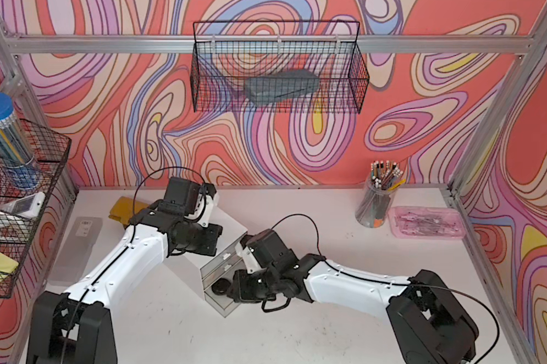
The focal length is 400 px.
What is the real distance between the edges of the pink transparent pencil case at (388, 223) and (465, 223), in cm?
21.7
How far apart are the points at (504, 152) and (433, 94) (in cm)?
24.1
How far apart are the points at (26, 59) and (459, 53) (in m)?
1.025
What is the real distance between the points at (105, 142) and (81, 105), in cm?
12.3
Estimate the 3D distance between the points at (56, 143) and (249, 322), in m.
0.590
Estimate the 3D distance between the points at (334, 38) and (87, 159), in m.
0.753
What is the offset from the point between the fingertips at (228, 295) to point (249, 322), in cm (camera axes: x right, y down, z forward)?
4.7, 6.9, 3.4
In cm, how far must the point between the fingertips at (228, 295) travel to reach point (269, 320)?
11.8
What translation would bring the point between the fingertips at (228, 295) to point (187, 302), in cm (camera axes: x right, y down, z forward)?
-10.3, 2.6, 5.9
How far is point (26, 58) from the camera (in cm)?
94.0
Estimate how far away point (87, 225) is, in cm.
110.4
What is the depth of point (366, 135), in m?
1.135
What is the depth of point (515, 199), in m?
0.999
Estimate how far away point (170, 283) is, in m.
1.033
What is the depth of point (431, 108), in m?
1.074
